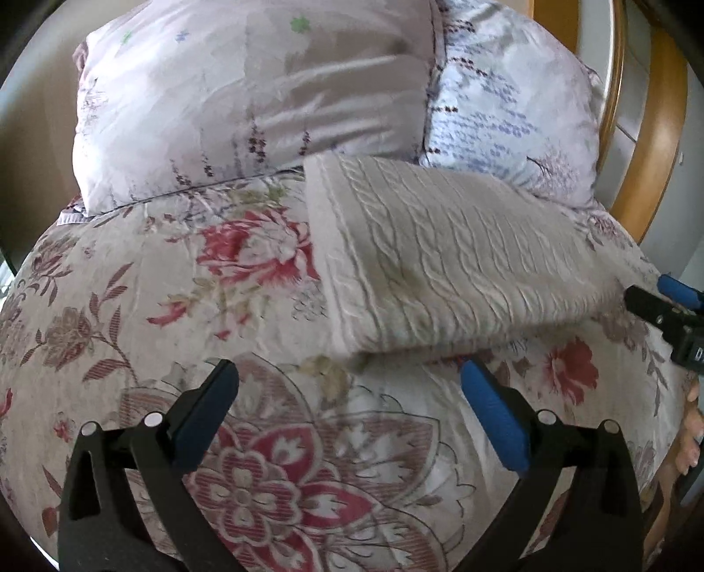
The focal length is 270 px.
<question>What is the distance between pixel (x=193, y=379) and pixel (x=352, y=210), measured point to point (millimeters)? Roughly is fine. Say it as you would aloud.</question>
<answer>One hundred forty-two millimetres</answer>
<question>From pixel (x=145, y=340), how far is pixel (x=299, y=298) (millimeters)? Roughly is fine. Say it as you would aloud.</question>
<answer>One hundred seventeen millimetres</answer>
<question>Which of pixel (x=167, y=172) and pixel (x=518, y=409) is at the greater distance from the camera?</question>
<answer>Pixel (x=167, y=172)</answer>
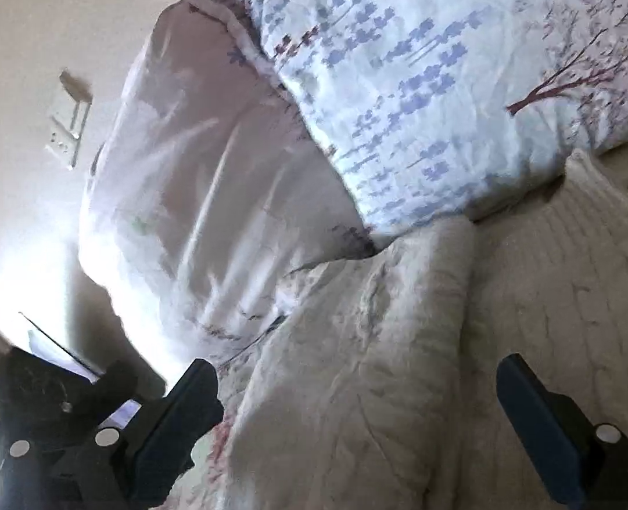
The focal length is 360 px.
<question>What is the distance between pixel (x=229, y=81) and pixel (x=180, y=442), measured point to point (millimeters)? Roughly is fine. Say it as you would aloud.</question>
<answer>Two hundred eighty-five millimetres</answer>
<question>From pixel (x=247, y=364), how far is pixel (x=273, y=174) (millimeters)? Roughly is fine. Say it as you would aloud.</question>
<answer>Two hundred thirty-one millimetres</answer>
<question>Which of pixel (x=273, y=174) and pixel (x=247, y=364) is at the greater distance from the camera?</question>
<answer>Pixel (x=247, y=364)</answer>
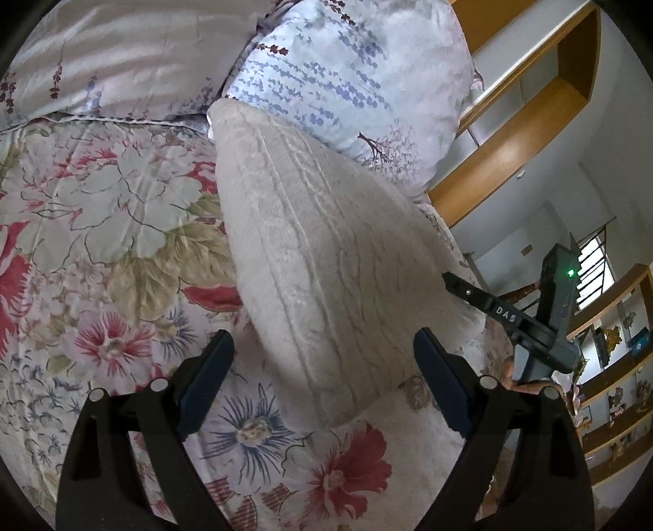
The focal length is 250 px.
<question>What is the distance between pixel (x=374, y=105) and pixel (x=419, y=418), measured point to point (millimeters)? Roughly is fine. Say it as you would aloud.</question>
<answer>Three hundred eighteen millimetres</answer>
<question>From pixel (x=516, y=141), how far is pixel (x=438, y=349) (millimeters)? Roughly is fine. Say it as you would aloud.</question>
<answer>One thousand seven hundred fifty-one millimetres</answer>
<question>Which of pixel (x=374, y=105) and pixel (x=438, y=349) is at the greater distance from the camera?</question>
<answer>Pixel (x=374, y=105)</answer>
